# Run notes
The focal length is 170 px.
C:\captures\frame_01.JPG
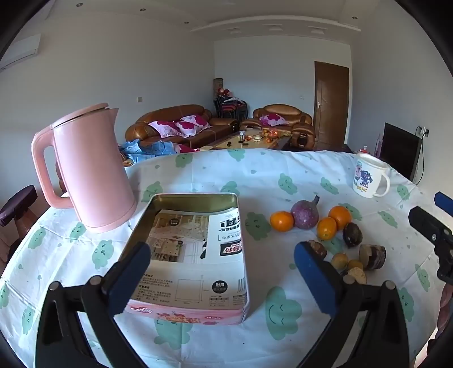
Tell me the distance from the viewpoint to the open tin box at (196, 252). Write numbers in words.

Twenty-four centimetres.

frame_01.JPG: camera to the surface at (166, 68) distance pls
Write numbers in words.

Two hundred fifty-three centimetres.

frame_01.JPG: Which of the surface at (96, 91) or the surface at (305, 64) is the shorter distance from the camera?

The surface at (96, 91).

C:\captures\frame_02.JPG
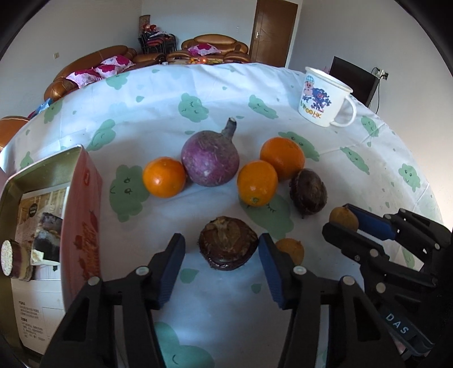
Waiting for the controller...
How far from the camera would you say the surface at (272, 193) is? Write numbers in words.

Fourteen centimetres.

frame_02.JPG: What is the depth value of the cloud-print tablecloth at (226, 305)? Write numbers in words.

Ten centimetres.

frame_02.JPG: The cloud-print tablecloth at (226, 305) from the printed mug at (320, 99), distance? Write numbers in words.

Thirty-two centimetres.

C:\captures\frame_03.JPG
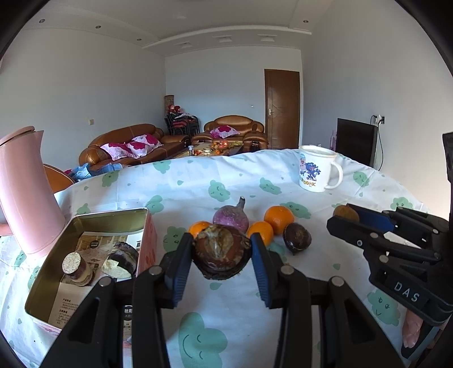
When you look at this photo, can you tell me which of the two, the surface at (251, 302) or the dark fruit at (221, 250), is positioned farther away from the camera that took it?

The surface at (251, 302).

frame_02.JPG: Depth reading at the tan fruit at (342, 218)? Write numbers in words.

Eleven centimetres.

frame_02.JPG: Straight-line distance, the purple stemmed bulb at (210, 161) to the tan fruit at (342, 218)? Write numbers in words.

Eleven centimetres.

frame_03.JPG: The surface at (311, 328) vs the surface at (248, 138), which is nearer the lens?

The surface at (311, 328).

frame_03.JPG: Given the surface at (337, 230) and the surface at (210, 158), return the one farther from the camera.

The surface at (210, 158).

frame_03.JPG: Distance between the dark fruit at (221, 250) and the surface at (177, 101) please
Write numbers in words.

Four hundred seventy-seven centimetres.

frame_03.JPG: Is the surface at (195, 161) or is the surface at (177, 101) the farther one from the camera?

The surface at (177, 101).

